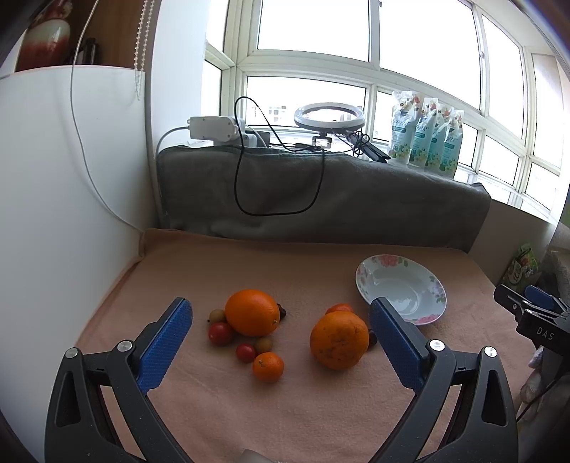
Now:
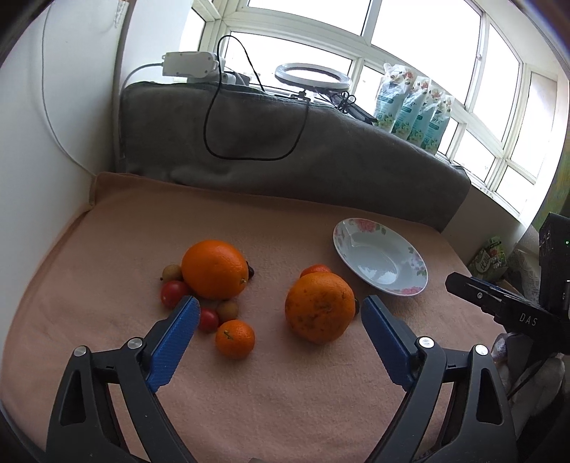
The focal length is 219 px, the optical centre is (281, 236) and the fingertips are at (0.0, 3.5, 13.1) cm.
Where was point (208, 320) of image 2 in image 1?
[247, 352]
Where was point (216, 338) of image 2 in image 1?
[253, 366]
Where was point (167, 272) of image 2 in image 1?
[213, 315]
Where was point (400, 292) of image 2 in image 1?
[417, 321]
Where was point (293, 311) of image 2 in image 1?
[315, 344]
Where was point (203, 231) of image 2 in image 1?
[243, 278]
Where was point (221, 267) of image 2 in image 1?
[256, 311]
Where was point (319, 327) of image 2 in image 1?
[337, 357]
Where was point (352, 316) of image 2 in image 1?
[366, 347]
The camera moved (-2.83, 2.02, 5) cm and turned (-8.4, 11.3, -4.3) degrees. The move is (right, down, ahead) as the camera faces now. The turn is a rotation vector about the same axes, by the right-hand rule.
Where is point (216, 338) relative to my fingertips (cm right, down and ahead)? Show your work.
Match in image 1: (253, 366)
Lens distortion: significant, but it mostly cancels in the depth
Without the rotation = (253, 366) rotated by (8.4, -11.3, 4.3) degrees = (203, 327)
Parallax in x = 203 − 216 = -13 px
Pixels from centre = 203 − 281 = -78 px
Depth = (focal length × move right − pixels from centre × move ahead) ÷ parallax = (219 × (-2.83) − (-78) × 5) ÷ (-13) = (-619.77 − (-390)) ÷ (-13) = -229.77 ÷ (-13) = 17.7 cm
Right of the camera ≈ -5.8 cm
Down from the camera ≈ 9.2 cm
Offset = (right, down, depth) − fingertips = (-5.8, 9.2, 17.7) − (0.0, 3.5, 13.1) = (-5.8, 5.7, 4.6) cm
Is that point where the fingertips would close? no
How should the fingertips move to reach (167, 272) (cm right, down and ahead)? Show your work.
Match in image 1: (213, 315)
Lens distortion: too large to triangulate
Depth by eye ≈ 22.1 cm
Right of the camera ≈ -12.8 cm
Down from the camera ≈ 4.0 cm
Offset = (right, down, depth) − fingertips = (-12.8, 4.0, 22.1) − (0.0, 3.5, 13.1) = (-12.8, 0.5, 9.0) cm
Is that point where the fingertips would close? no
